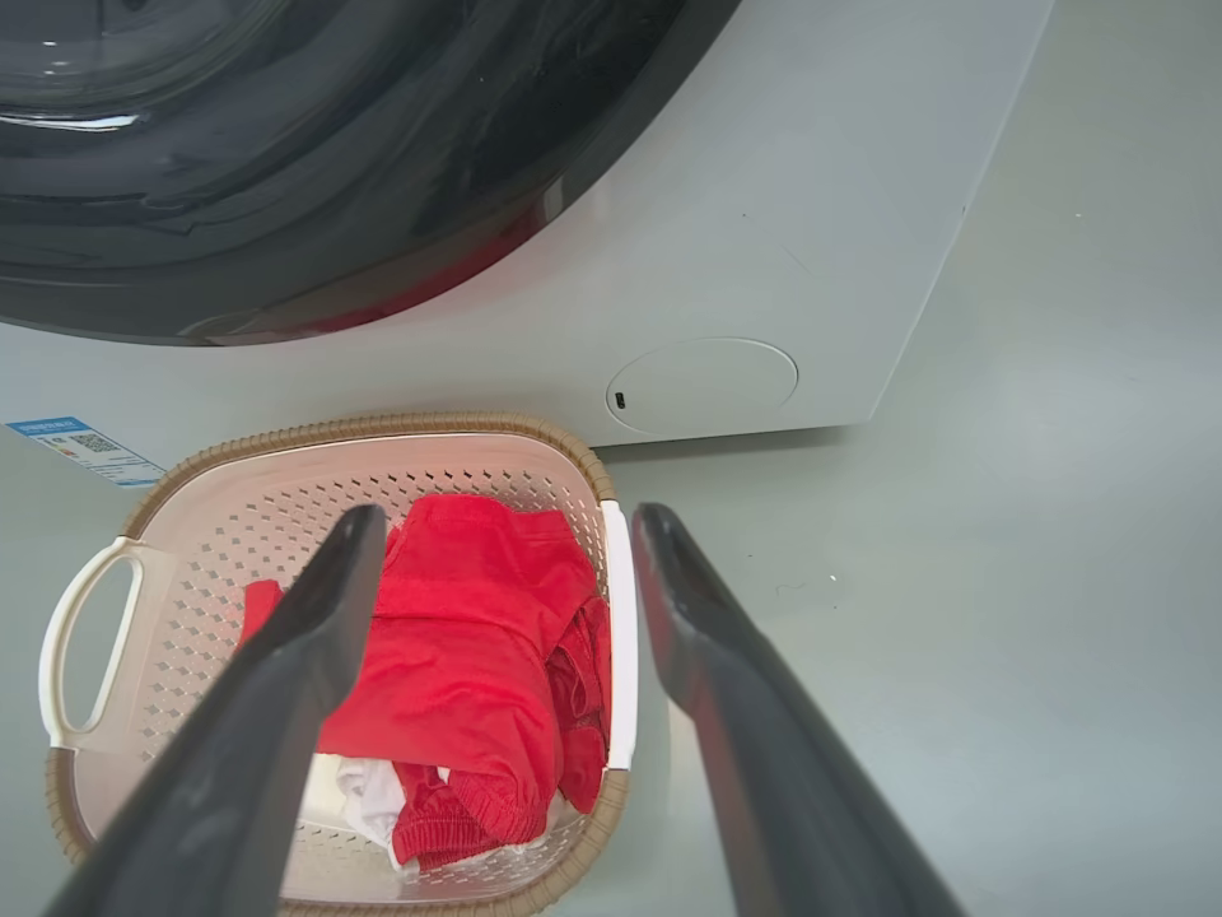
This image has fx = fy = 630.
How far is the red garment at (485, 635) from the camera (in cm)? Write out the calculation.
Real size ≈ 17.3 cm
Endpoints: (440, 864), (510, 511)
Size in pixels = sqrt((510 - 440)^2 + (864 - 511)^2) = 360 px
Depth = focal length * real size / size in pixels = 630 * 17.3 / 360 = 30.3 cm
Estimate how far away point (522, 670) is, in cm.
28.6
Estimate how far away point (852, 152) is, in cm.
25.3
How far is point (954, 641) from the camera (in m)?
0.351
